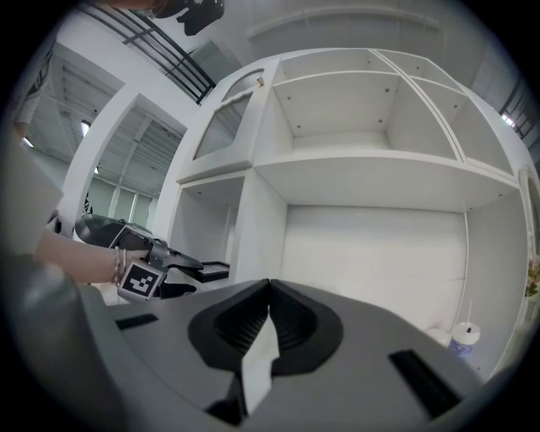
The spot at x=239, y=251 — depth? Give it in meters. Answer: about 0.206 meters
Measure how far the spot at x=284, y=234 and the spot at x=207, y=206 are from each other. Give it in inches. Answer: about 11.6 inches
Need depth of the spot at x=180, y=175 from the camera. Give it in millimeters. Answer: about 335 millimeters
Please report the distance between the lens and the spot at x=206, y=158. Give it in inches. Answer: about 11.4 inches
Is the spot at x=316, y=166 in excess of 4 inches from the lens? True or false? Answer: true
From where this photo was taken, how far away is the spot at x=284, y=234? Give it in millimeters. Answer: about 424 millimeters
